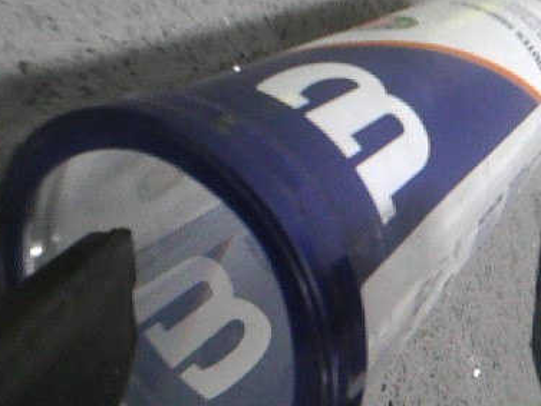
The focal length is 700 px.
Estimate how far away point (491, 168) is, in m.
0.166
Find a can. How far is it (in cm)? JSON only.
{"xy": [303, 194], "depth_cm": 11.1}
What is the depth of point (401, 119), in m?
0.143
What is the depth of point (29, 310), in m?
0.078
